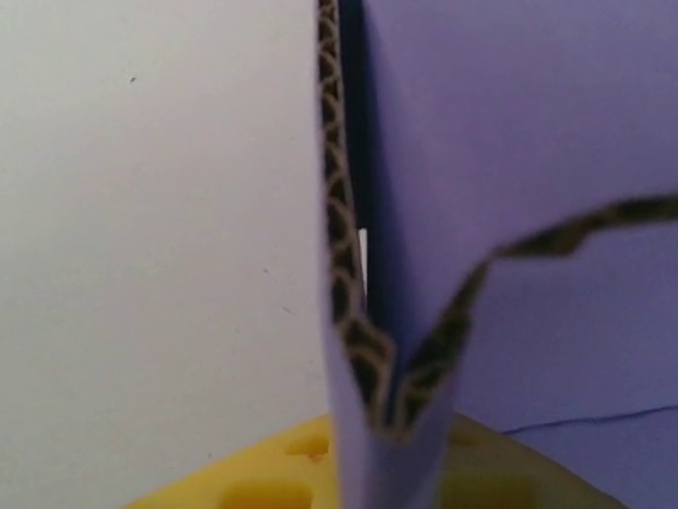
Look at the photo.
From this vantage point, how far off is the surface at column 232, row 291?
[a] 137 mm
[b] 65 mm
[a]

From this vantage point, how far off is the surface at column 232, row 141?
[a] 84 mm
[b] 146 mm
[c] 48 mm
[b]

From this vantage point, how far off is the surface at column 112, row 484?
[a] 202 mm
[b] 127 mm
[b]

From this vantage point, how far off is the surface at column 10, row 337?
[a] 78 mm
[b] 135 mm
[c] 233 mm
[b]

